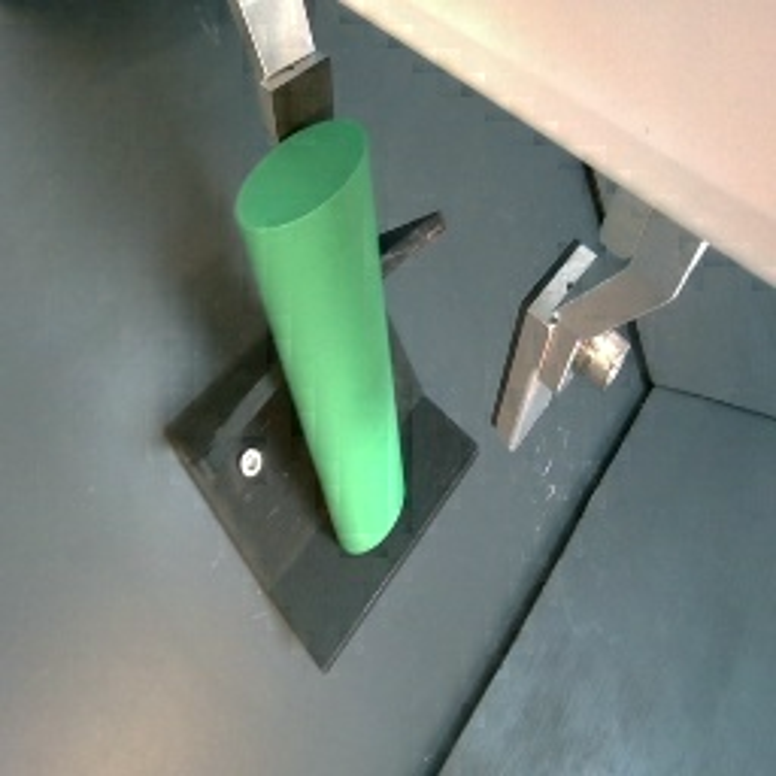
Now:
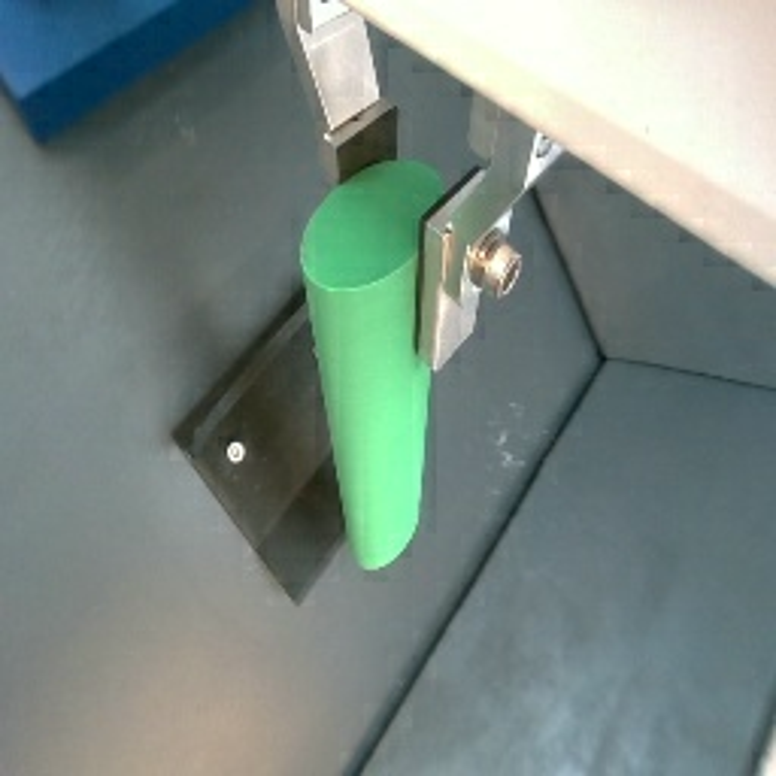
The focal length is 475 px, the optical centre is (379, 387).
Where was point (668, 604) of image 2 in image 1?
[738, 677]
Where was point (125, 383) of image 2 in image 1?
[106, 356]
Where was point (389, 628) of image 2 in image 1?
[418, 692]
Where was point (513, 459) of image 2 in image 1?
[558, 492]
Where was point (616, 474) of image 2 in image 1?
[671, 518]
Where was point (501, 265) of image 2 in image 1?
moved
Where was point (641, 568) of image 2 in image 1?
[704, 631]
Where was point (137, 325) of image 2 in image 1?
[128, 278]
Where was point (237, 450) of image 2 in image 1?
[254, 460]
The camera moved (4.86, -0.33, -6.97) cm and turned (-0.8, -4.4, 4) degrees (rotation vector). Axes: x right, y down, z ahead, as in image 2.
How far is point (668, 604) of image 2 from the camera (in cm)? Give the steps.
In image 1: (738, 677)
Lens distortion: small, but non-square pixels can throw off triangulation
Depth ≈ 36.9 cm
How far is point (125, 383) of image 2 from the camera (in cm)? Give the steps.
In image 1: (106, 356)
Lens distortion: small
With the camera's turn undone = (106, 356) rotated by (0.8, 4.4, -4) degrees = (151, 368)
Shift in x = 151 - 125 = 26 px
Pixels from centre = 151 - 379 = -228 px
Depth = (focal length × move right - pixels from centre × move ahead) / shift = (475 × 4.86 - (-228) × (-6.97)) / 26 = (2308.5 - 1589.16) / 26 = 719.34 / 26 = 27.7 cm
